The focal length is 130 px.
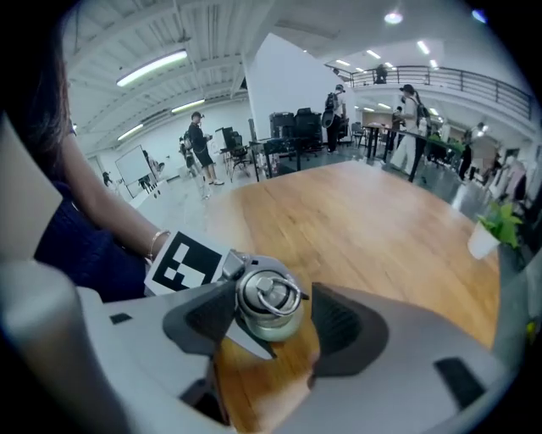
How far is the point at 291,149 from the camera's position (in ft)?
4.869

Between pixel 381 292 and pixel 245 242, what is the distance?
324 mm

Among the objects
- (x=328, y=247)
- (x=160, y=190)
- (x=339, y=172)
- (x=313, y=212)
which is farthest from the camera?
(x=160, y=190)

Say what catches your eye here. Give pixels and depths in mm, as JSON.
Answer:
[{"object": "lid", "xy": [268, 298], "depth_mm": 89}]

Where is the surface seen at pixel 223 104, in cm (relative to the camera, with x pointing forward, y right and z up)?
(285.6, -142.5, 335.1)

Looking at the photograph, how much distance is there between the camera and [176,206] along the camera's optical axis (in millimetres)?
2391

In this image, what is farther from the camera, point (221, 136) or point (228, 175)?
point (228, 175)

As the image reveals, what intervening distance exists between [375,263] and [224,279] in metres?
0.293

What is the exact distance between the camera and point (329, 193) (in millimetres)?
468

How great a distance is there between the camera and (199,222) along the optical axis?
183.2 cm

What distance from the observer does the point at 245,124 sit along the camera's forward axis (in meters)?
3.410

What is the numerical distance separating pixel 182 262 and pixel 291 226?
11.44 inches

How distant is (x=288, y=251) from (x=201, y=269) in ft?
0.699

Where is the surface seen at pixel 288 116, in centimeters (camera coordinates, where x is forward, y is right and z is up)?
(222.7, 34.1, 213.8)

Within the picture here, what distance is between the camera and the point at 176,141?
3.007m

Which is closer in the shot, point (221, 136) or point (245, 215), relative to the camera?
point (245, 215)

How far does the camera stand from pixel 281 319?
3.71 inches

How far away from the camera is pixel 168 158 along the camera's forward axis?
10.297 ft
